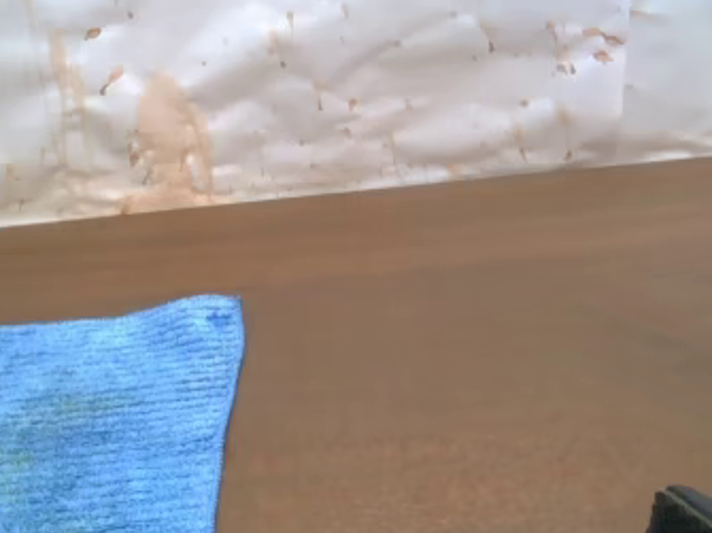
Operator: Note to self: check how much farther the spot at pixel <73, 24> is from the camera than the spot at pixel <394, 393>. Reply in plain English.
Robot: 16.2 cm more distance.
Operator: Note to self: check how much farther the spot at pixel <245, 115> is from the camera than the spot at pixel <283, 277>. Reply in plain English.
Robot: 9.2 cm more distance.
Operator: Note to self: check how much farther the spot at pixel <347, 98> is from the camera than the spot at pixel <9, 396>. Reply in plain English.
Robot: 20.2 cm more distance.
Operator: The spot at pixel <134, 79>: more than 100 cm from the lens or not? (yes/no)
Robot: no
